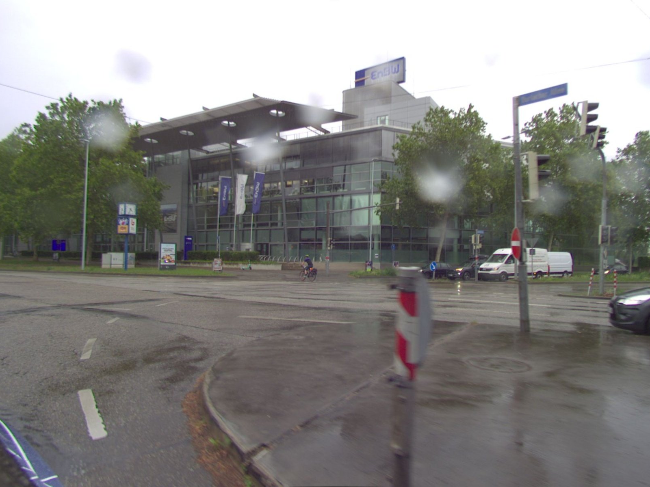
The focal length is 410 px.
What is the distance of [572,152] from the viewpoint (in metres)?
38.5

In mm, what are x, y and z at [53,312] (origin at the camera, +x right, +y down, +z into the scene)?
(-6169, 1536, 9434)

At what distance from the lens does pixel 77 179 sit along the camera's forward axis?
39.4 m

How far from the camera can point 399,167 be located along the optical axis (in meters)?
42.9

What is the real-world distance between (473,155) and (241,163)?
36.5 m

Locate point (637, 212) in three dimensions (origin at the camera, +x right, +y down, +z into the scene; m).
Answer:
(37.61, -3.59, 47.62)

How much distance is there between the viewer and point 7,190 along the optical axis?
46484mm

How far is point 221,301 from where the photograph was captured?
40.6 feet

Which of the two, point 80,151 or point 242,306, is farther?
point 80,151

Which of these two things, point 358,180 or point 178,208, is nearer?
point 358,180

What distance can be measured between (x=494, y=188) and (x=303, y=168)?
25.7 m

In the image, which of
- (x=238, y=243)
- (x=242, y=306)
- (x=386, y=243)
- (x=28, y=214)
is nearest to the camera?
(x=242, y=306)

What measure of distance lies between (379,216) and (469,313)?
96.1 ft

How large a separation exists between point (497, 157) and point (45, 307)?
38.6 meters

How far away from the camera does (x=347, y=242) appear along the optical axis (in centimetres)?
5024

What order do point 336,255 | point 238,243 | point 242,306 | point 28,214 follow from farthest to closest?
point 336,255
point 238,243
point 28,214
point 242,306

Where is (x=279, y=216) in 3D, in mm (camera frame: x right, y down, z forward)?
(-6604, -3860, 59127)

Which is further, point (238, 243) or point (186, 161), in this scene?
point (186, 161)

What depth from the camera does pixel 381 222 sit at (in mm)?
48065

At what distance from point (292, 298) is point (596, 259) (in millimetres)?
13777

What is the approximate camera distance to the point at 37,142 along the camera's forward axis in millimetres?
41441

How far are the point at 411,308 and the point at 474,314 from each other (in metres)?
1.78

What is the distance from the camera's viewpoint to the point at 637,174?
156 ft
